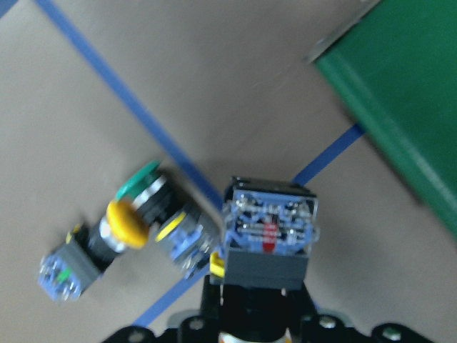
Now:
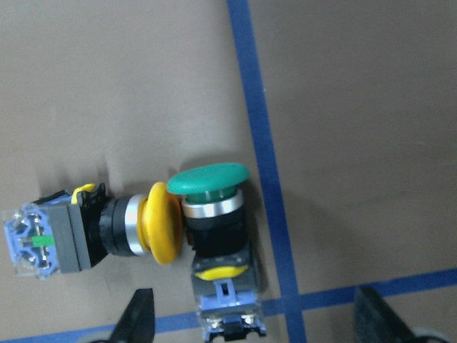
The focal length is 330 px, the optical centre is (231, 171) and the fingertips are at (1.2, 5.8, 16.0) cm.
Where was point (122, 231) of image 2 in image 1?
[102, 242]
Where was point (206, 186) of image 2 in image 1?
[134, 182]
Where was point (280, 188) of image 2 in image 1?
[192, 161]
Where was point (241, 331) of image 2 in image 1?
[206, 257]
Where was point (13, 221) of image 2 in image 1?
[41, 275]
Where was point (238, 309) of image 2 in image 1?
[193, 245]
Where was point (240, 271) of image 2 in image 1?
[182, 220]
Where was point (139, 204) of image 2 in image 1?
[106, 219]
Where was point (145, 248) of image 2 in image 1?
[123, 242]
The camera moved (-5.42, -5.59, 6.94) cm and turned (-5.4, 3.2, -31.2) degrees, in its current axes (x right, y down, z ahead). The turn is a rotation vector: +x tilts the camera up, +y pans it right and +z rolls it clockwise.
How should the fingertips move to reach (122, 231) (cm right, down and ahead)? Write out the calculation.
Match in image 1: (102, 242)
Lens distortion: small
With the camera's turn undone = (102, 242) rotated by (5.4, -3.2, 31.2) degrees = (71, 130)
Disparity in y = 130 − 231 = -101 px
Pixels from centre = 130 − 171 = -41 px
Depth = (focal length × move down − pixels from centre × move ahead) / disparity = (330 × (-5.59) − (-41) × 6.94) / (-101) = (-1844.7 − (-284.54)) / (-101) = -1560.16 / (-101) = 15.4 cm
Right of the camera = (x − centre x) × depth / focal length = (122 − 231) × 15.4 / 330 = -5.1 cm
Down from the camera = (y − centre y) × depth / focal length = (231 − 171) × 15.4 / 330 = 2.8 cm
From the fingertips = (right, down, depth) − fingertips = (-5.1, 2.8, 15.4) − (1.2, 5.8, 16.0) = (-6.3, -3.0, -0.6) cm
Between the fingers? no
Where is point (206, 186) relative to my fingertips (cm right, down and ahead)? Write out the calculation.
Match in image 1: (134, 182)
Lens distortion: small
With the camera's turn undone = (134, 182) rotated by (5.4, -3.2, 31.2) degrees = (131, 94)
Disparity in y = 94 − 186 = -92 px
Pixels from centre = 94 − 171 = -77 px
Depth = (focal length × move down − pixels from centre × move ahead) / disparity = (330 × (-5.59) − (-77) × 6.94) / (-92) = (-1844.7 − (-534.38)) / (-92) = -1310.32 / (-92) = 14.2 cm
Right of the camera = (x − centre x) × depth / focal length = (206 − 231) × 14.2 / 330 = -1.1 cm
Down from the camera = (y − centre y) × depth / focal length = (186 − 171) × 14.2 / 330 = 0.6 cm
From the fingertips = (right, down, depth) − fingertips = (-1.1, 0.6, 14.2) − (1.2, 5.8, 16.0) = (-2.3, -5.2, -1.8) cm
Between the fingers? no
